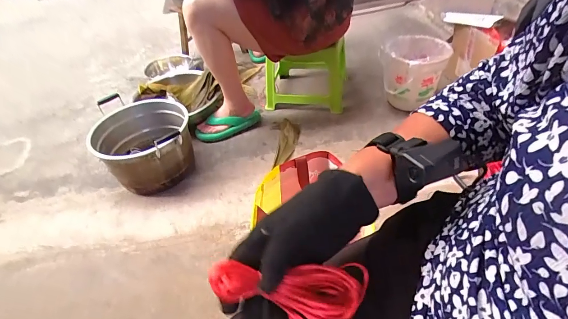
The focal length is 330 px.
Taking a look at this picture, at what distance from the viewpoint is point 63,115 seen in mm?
1534

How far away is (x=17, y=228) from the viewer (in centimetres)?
107.0

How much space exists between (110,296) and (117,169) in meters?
0.372

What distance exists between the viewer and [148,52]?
1.944 meters

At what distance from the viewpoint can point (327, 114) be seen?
4.272 feet

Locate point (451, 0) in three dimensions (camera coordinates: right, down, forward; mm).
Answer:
(802, -763, 1597)

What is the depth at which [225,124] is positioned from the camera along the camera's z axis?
4.273 ft

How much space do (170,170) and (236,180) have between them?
220 mm

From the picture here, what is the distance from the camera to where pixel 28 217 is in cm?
110.7

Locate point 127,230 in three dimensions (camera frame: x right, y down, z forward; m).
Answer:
(-0.475, 0.215, 1.009)

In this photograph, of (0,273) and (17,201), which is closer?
(0,273)

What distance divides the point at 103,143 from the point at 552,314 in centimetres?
131.2

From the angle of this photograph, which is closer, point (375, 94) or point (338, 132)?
point (338, 132)

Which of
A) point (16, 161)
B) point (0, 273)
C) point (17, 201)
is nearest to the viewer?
point (0, 273)

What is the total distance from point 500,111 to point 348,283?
0.215 meters

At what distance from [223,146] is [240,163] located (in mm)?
114

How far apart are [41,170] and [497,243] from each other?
1447 mm

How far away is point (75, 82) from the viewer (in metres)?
1.673

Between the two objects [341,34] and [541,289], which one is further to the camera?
[341,34]

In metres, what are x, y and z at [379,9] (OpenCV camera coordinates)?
(0.470, -0.740, 1.641)

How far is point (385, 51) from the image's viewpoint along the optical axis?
115.4 centimetres

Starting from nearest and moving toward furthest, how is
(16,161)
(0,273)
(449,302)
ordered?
(449,302)
(0,273)
(16,161)

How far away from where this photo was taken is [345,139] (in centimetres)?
122.4
